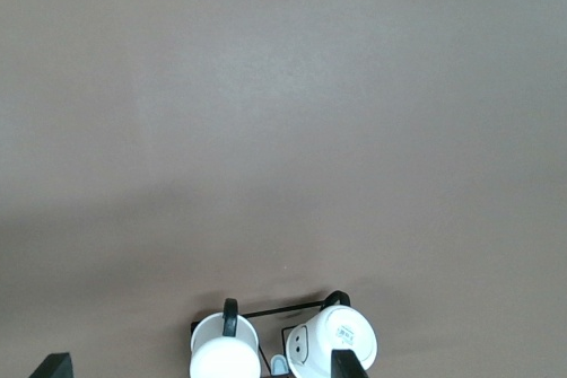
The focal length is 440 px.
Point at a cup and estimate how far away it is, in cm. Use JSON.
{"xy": [225, 369], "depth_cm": 53.2}
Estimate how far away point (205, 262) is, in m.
0.66
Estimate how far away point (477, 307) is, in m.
0.69
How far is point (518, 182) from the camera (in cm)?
66.1
